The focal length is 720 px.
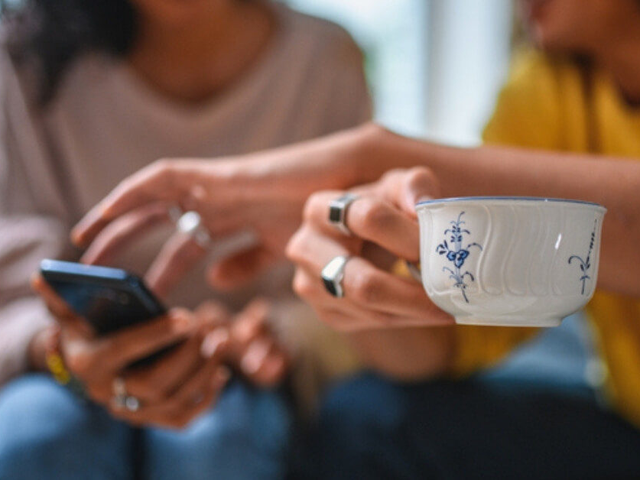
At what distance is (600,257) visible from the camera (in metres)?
0.47

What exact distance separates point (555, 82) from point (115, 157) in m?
0.53

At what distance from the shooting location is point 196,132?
76 centimetres

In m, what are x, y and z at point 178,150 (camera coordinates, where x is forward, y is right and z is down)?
(0.73, -0.14, -0.09)

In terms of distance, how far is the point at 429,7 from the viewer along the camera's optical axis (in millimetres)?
2415

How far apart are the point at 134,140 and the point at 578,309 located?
48 cm

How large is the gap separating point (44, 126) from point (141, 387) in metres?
0.30

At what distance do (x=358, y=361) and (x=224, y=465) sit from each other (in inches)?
9.8

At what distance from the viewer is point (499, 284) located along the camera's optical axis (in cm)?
38

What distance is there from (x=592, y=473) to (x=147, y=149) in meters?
0.65

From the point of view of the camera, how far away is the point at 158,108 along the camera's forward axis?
73cm

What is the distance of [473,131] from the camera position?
2170 mm

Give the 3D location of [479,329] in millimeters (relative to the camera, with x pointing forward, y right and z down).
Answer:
(862, 192, 108)

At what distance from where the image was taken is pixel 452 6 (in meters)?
2.41

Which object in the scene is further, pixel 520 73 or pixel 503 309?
pixel 520 73

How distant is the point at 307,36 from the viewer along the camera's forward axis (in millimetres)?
839

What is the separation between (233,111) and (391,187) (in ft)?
1.09

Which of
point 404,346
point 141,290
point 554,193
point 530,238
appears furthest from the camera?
point 404,346

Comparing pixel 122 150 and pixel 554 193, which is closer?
pixel 554 193

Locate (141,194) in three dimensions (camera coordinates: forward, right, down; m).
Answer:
(0.58, -0.14, -0.04)

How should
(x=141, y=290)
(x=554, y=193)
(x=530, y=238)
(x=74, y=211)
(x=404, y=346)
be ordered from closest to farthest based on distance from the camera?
(x=530, y=238) → (x=554, y=193) → (x=141, y=290) → (x=74, y=211) → (x=404, y=346)

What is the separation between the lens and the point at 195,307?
88cm

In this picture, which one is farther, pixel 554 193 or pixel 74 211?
pixel 74 211
